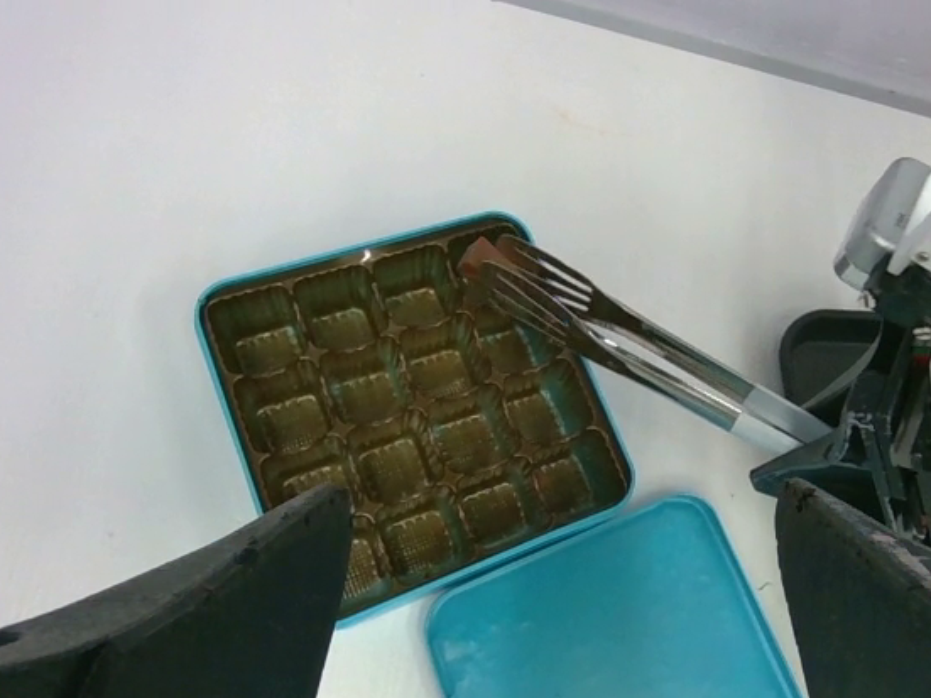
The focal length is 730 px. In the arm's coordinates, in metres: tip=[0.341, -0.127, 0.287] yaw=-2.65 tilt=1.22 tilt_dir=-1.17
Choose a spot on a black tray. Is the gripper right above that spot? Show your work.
Black tray: at (830, 337)
Where the gripper would land: (452, 597)
Offset right in the picture ≈ 0.249 m
Offset up in the picture ≈ 0.175 m
Picture right, in the arm's axes = (cos(yaw), sin(yaw)) = (cos(-2.65), sin(-2.65)) = (-0.882, -0.472)
Picture up, in the arm's axes = (-sin(yaw), cos(yaw)) = (0.472, -0.882)
Move = offset right × picture right + offset up × picture up = 0.249 × (-0.882, -0.472) + 0.175 × (0.472, -0.882) = (-0.137, -0.272) m
Goal = tip + move = (0.341, -0.127) + (-0.137, -0.272) = (0.204, -0.399) m
Distance to move = √((-0.137)² + (-0.272)²) = 0.305 m
Lined up (within 0.02 m)? 0.305 ≥ 0.02, so no
